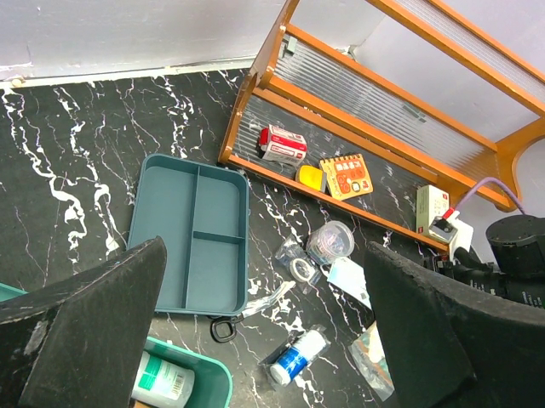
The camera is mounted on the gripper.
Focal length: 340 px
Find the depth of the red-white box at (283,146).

563 mm

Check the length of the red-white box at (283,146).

82 mm

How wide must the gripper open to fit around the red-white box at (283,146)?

55 mm

